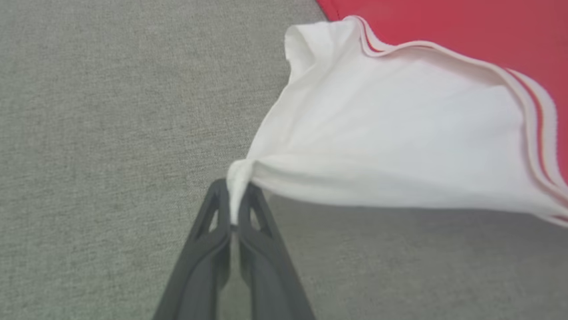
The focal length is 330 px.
Input: Tell me how far into the scene point [480, 267] sits, measured from the camera.
Output: approximately 15.4 cm
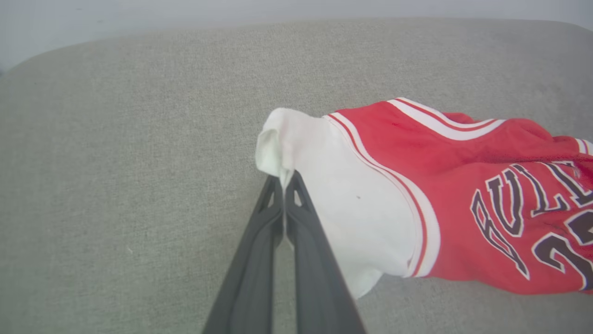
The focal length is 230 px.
Input: Tell me how far into the scene point [129, 221] sits, measured from the camera.
Output: approximately 18.4 cm
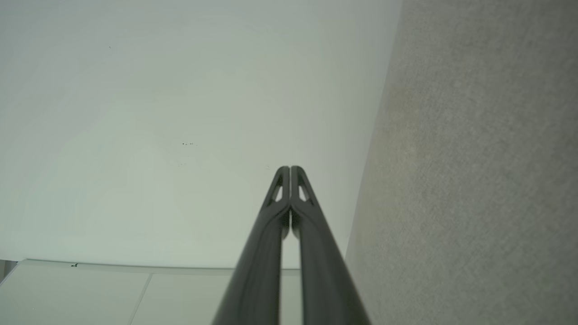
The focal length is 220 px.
Input: Tell me how far into the scene point [103, 248] sits, measured from the camera.
Output: approximately 75.2 cm
